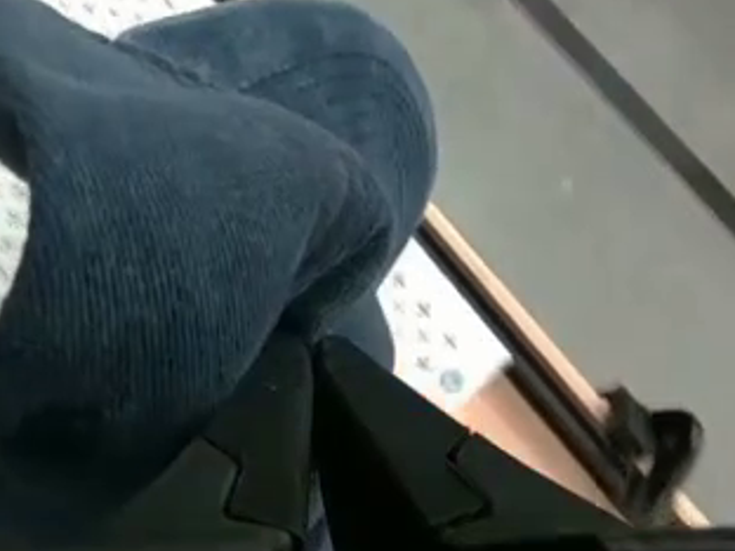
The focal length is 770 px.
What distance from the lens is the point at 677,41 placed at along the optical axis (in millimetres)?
1882

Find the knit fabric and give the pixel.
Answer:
(187,253)

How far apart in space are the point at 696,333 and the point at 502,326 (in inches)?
50.57

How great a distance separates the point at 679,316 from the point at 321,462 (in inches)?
66.15

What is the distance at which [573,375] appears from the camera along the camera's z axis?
1.699ft

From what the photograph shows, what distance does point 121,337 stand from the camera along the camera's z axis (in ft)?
0.310

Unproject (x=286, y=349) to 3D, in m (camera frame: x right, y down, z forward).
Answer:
(-0.011, 0.010, 0.099)

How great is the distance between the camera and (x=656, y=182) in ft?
5.709

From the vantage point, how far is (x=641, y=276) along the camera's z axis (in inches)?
65.00

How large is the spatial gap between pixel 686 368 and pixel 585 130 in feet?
1.748

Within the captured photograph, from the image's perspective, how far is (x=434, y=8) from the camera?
1690 mm

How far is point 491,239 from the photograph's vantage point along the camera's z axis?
1556 millimetres

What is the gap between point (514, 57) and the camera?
67.81 inches

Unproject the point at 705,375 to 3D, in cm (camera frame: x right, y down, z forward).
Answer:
(66.0, 19.7, 163.1)

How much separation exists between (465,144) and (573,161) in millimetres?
248

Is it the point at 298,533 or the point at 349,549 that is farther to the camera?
the point at 349,549

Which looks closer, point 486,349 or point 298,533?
point 298,533

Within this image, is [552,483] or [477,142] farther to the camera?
[477,142]
